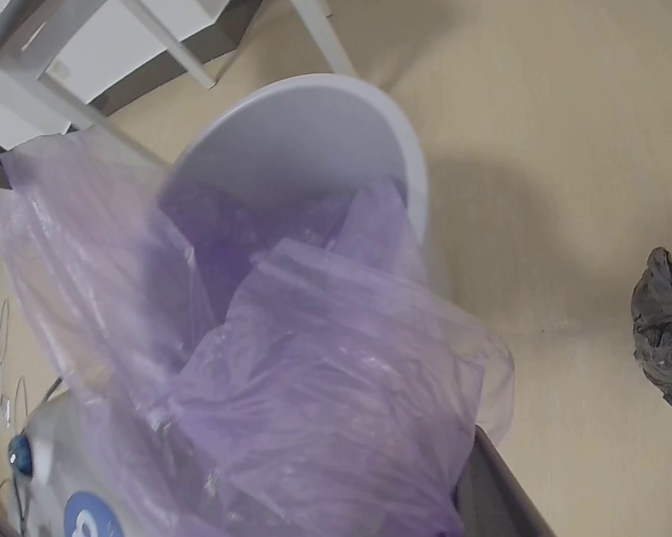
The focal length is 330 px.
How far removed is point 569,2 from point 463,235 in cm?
51.0

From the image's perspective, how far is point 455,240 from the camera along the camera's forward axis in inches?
15.02

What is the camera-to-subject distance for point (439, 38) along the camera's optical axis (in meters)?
0.494

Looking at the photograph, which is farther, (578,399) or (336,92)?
(578,399)

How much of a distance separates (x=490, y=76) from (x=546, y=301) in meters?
0.356

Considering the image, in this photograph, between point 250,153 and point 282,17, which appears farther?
point 282,17

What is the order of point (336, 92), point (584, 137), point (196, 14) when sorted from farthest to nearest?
1. point (196, 14)
2. point (584, 137)
3. point (336, 92)

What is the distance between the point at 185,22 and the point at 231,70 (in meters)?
0.195

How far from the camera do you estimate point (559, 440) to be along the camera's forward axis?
26.6 centimetres

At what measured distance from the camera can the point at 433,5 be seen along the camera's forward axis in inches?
20.87

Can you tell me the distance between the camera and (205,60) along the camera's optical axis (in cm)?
84.1

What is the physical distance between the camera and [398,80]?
503mm

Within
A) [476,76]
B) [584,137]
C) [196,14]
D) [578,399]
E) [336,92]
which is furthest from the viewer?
[196,14]

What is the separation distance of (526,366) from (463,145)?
298 mm

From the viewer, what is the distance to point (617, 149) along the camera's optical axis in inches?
11.93

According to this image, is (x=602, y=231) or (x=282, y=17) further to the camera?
(x=282, y=17)

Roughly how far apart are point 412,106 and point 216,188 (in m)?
0.336

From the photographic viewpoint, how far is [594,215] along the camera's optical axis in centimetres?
30.3

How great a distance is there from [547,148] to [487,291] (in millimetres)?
207

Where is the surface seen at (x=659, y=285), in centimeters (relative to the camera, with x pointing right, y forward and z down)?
(20.7, 14.9, 1.4)

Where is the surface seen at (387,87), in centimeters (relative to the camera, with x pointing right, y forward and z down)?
(7.2, 50.8, -30.0)

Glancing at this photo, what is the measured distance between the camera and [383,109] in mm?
181

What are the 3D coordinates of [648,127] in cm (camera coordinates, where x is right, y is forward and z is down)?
(39.8, 28.5, -19.2)
